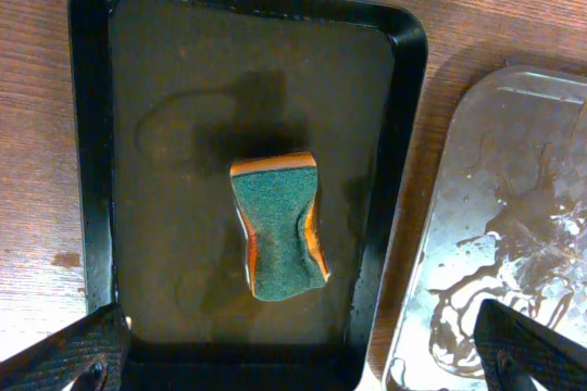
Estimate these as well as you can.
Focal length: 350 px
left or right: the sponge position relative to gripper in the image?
left

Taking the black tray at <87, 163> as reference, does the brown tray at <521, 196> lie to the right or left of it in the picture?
right

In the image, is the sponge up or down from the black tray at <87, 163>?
down

